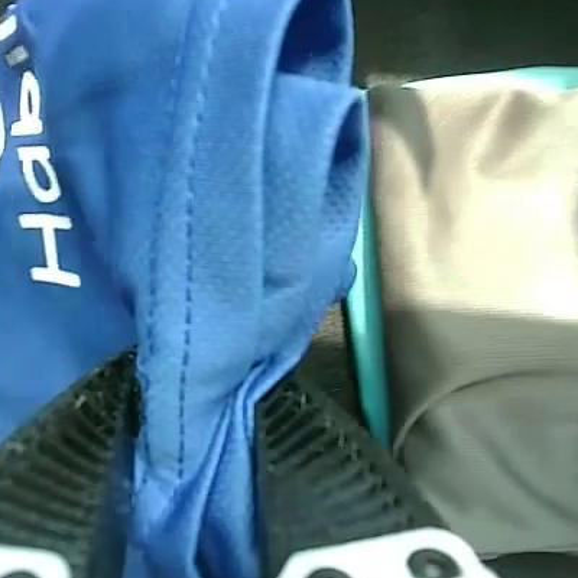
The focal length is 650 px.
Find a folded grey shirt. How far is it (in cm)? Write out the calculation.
Pixel: (509, 351)
Edge pixels: (515, 70), (515, 552)
Size in pixels = 552 - 70 = 482 px
Physical size ≈ 15.8 cm
Depth = focal length · physical size / size in pixels = 650 · 15.8 / 482 = 21.3 cm
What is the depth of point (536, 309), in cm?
20.1
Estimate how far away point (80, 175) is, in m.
0.120
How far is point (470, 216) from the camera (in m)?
0.209
